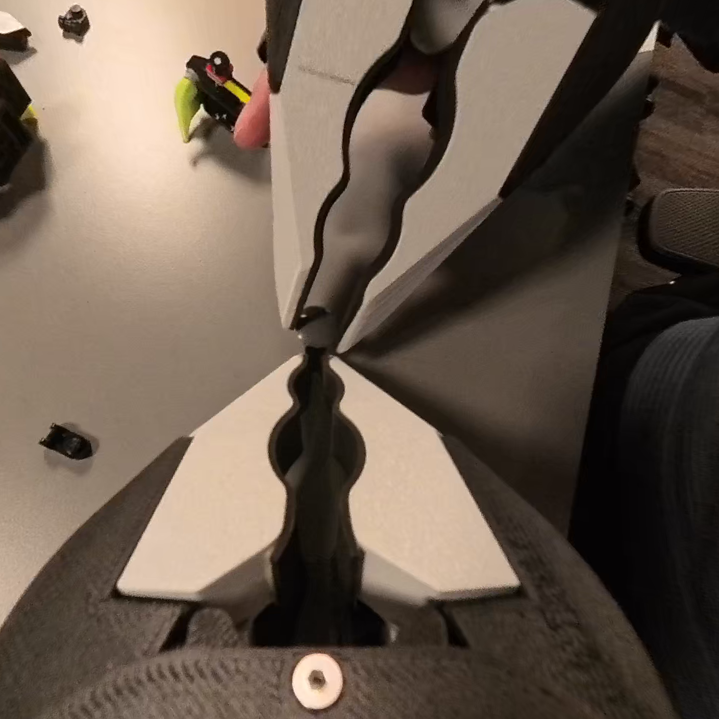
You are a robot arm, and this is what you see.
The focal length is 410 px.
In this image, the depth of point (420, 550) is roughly 2.7 inches.
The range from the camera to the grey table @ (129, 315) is 5.8 inches.
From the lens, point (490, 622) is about 2.3 inches away.
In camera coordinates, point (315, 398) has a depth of 5.9 inches.
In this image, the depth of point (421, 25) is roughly 5.2 inches.
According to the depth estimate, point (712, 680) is 6.0 inches from the camera.
